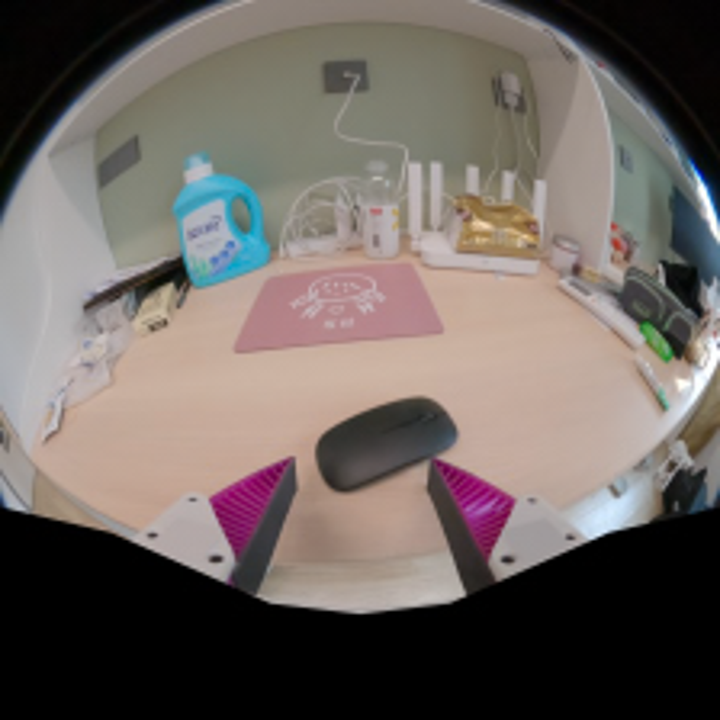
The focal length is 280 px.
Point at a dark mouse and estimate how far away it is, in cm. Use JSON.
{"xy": [380, 441], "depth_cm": 20.2}
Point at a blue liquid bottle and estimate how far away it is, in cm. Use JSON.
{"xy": [213, 245], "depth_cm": 44.8}
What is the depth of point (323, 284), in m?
0.44
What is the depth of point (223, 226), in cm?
43.6
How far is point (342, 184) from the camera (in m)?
0.50
